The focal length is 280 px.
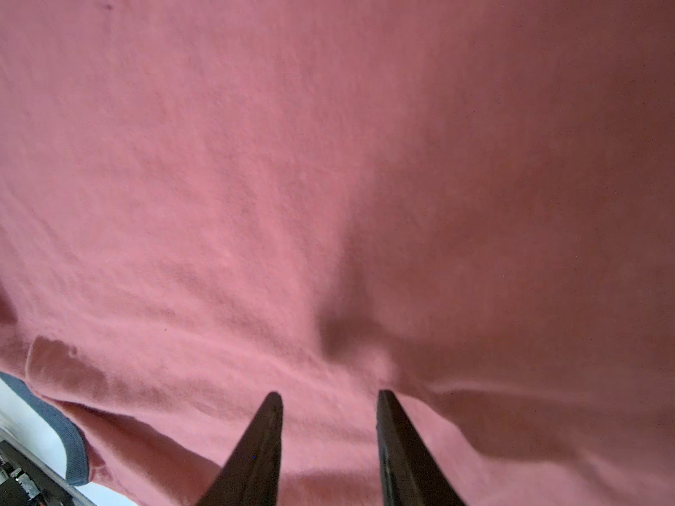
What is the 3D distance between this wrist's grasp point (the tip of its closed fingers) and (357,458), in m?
0.04

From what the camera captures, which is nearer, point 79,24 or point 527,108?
point 527,108

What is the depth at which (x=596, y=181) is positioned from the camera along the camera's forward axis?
0.215 feet

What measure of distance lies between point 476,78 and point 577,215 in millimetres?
39

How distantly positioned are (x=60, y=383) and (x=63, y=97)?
17.7 cm

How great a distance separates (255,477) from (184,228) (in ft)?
0.28

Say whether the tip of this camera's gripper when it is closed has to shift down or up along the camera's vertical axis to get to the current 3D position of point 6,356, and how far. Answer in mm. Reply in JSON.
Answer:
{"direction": "down", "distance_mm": 23}

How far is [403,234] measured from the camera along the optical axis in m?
0.09

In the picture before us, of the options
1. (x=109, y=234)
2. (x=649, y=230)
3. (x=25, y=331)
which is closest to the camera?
(x=649, y=230)

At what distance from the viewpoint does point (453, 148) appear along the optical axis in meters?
0.07

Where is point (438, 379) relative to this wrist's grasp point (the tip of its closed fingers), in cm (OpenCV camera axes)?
(3.8, -0.9, 0.1)

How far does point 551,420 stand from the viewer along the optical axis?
88 millimetres

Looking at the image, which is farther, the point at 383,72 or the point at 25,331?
the point at 25,331

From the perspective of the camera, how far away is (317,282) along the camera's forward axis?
101mm

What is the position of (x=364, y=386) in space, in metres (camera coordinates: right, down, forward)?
(0.010, 0.047, 0.109)

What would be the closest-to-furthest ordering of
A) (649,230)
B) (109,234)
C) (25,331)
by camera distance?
(649,230) < (109,234) < (25,331)

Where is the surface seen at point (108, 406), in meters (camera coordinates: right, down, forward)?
(-0.146, 0.092, 0.176)

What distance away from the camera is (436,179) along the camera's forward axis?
0.08 meters

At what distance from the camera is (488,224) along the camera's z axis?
0.250ft

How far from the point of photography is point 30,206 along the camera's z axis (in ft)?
0.48

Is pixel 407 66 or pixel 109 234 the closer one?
pixel 407 66

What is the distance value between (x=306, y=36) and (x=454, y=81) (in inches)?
1.57

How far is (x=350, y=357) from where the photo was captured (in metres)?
0.11

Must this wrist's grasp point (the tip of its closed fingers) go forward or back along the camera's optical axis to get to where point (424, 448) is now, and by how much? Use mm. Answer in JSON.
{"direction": "back", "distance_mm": 24}

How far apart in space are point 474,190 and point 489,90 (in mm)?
22

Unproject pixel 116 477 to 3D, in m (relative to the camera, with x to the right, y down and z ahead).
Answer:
(-0.185, 0.175, 0.233)

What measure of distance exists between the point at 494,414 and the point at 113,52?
17.4cm
